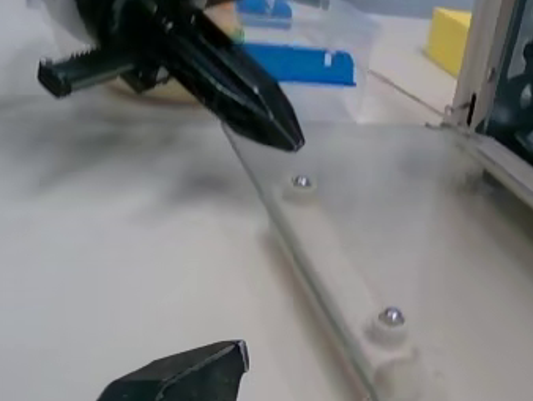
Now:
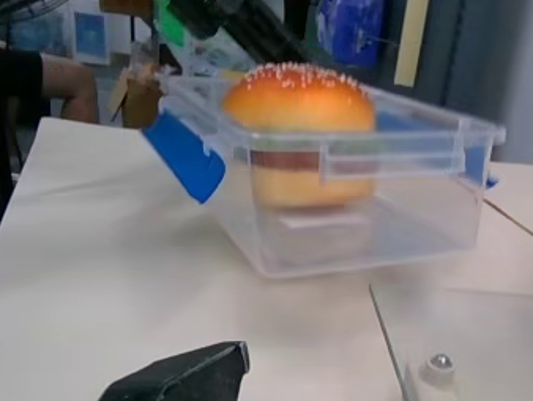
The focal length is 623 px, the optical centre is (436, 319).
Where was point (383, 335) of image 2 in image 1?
[243, 174]
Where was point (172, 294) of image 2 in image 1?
[7, 148]
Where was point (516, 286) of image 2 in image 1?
[369, 125]
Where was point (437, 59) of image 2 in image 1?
out of view
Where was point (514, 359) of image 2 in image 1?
[373, 186]
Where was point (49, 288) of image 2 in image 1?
out of view
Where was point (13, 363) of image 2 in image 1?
out of view
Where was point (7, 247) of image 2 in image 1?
out of view
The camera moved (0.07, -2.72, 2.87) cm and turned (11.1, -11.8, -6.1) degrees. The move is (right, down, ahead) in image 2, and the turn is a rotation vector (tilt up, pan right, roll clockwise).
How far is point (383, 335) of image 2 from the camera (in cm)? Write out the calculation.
Same point in image 1: (243, 174)
Lens distortion: small
With the camera's turn undone = (243, 174) rotated by (-11.1, 11.8, 6.1) degrees = (389, 289)
Disparity in y = 289 - 335 = -46 px
Pixels from centre = 289 - 319 = -30 px
Depth = (focal length · move down - pixels from centre · move ahead) / disparity = (623 · (-2.72) - (-30) · 2.87) / (-46) = (-1694.56 - (-86.1)) / (-46) = -1608.46 / (-46) = 35.0 cm
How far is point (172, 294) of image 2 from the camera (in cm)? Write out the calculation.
Same point in image 1: (7, 148)
Lens distortion: too large to triangulate
Depth by eye ≈ 33.7 cm
